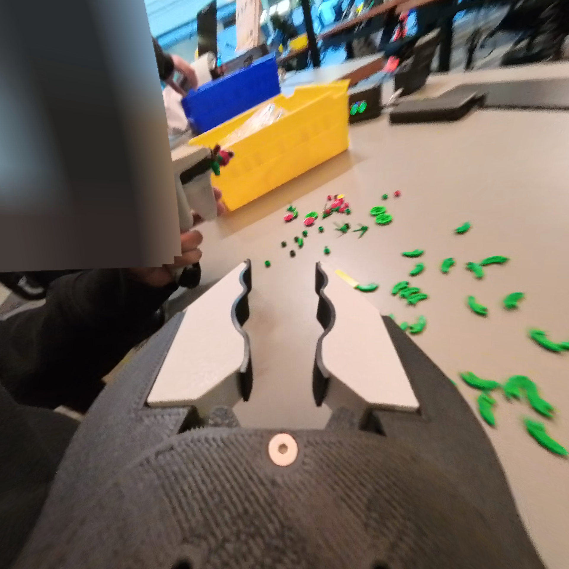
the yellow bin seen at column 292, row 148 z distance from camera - 42.1 cm.
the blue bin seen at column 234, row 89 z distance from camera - 67.3 cm.
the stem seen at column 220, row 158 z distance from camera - 21.8 cm.
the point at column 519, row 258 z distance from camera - 19.8 cm.
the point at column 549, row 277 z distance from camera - 17.9 cm.
